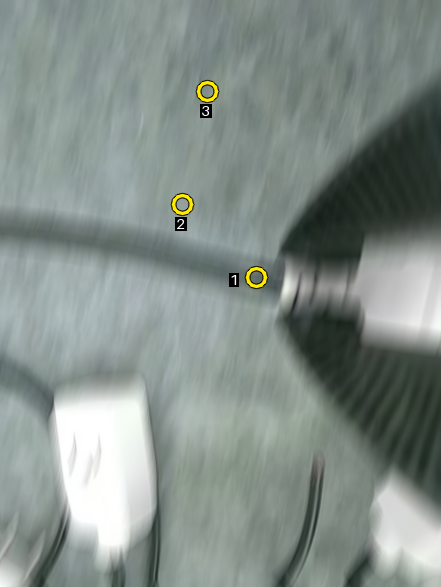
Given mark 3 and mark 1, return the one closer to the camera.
mark 1
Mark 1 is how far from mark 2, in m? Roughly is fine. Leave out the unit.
0.08
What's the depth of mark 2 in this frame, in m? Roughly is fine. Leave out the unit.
0.20
